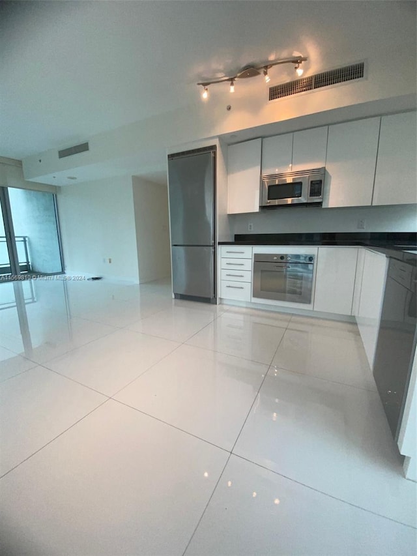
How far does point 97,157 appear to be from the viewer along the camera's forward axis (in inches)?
135

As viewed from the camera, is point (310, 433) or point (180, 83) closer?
point (310, 433)

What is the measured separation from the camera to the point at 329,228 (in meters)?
2.79

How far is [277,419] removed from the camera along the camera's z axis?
111 cm

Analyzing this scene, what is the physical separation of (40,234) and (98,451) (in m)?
6.28

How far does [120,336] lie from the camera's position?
81.4 inches

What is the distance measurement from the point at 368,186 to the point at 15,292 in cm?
545

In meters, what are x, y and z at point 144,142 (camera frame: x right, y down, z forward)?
(-0.87, -1.86, 2.96)

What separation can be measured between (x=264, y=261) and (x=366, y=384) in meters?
1.54

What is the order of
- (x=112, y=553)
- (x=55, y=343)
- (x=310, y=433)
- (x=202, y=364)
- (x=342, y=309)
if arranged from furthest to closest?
(x=342, y=309) → (x=55, y=343) → (x=202, y=364) → (x=310, y=433) → (x=112, y=553)

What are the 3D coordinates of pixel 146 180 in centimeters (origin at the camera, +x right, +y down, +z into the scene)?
(-132, -207, 457)

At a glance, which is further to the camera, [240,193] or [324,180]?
[240,193]

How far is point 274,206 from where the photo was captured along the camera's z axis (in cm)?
275

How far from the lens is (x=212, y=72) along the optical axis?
207cm

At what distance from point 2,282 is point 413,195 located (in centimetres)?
689

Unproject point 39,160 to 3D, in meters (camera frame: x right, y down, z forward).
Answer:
(-3.30, -2.30, 4.21)

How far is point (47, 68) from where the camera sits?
2.04m

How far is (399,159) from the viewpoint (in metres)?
2.13

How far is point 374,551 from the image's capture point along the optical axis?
0.64 metres

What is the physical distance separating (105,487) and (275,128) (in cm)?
313

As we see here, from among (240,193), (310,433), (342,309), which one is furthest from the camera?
(240,193)

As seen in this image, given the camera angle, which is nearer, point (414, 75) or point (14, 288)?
point (414, 75)

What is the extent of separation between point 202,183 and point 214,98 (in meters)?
0.89
